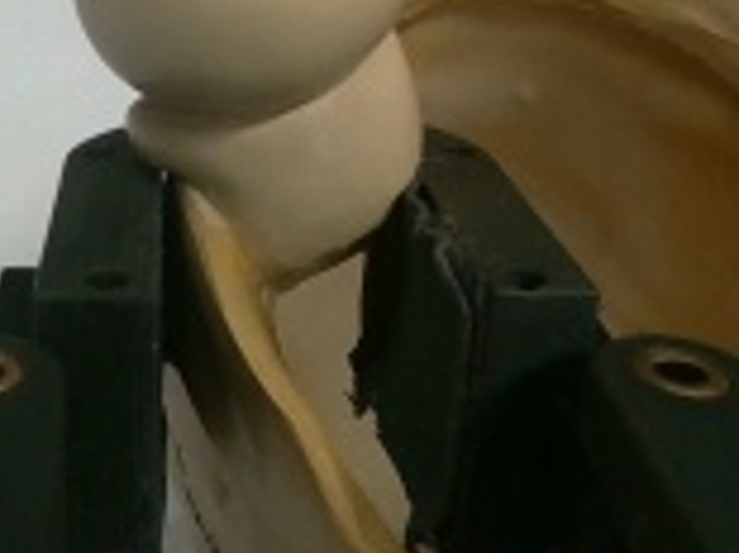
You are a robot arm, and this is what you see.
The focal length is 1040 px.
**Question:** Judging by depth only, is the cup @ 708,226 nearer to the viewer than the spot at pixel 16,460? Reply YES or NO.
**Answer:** NO

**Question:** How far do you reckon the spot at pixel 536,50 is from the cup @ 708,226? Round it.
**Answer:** 4 cm

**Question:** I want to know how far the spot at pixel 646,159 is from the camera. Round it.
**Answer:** 16 cm

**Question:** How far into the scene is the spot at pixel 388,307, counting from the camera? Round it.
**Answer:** 10 cm

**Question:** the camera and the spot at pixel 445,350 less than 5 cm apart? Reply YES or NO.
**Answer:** NO

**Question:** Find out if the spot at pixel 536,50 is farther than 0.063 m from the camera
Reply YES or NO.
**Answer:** YES

